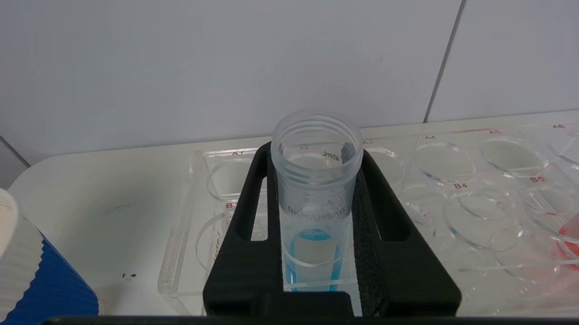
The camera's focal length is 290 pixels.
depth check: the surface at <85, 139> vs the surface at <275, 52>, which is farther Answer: surface at <85, 139>
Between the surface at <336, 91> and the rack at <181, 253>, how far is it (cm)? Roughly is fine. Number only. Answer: 19
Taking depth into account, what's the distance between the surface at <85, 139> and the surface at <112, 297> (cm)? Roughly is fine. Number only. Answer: 17
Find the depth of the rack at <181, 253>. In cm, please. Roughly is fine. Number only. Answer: 22
